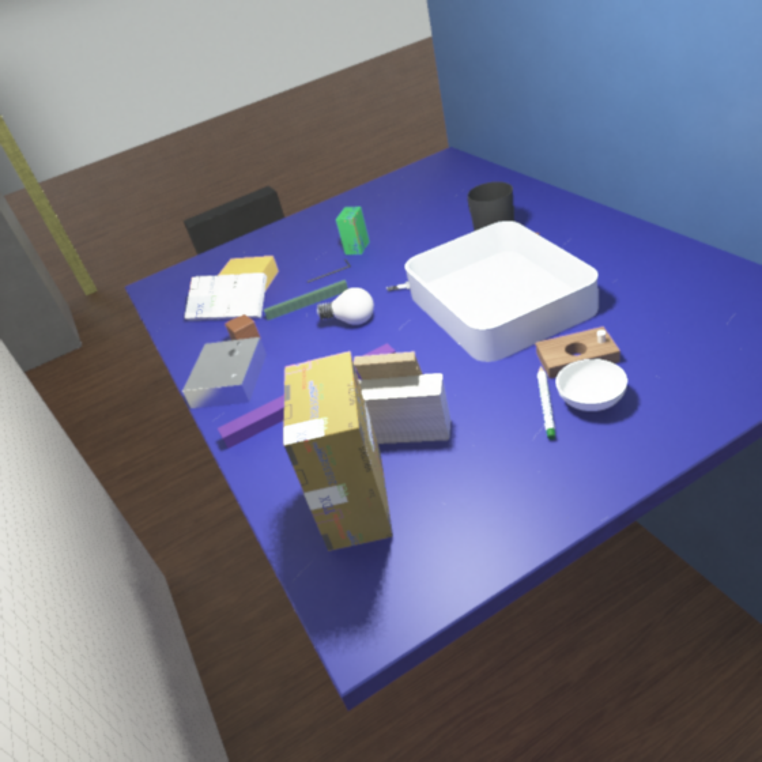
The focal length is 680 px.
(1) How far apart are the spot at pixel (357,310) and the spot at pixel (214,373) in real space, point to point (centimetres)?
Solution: 23.6 centimetres
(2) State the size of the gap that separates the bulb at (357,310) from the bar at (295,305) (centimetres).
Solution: 7.0 centimetres
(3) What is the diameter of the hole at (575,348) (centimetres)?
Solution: 2.9 centimetres
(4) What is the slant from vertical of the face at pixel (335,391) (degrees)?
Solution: 90°
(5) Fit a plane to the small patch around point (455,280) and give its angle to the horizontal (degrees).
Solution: 1°
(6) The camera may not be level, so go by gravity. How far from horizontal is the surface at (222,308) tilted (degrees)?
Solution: 34°
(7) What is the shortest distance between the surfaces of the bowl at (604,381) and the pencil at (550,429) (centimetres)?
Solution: 1.6 centimetres
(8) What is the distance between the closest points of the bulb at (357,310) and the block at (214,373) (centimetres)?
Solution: 9.8 centimetres
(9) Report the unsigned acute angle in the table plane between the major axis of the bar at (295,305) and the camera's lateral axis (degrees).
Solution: 19°
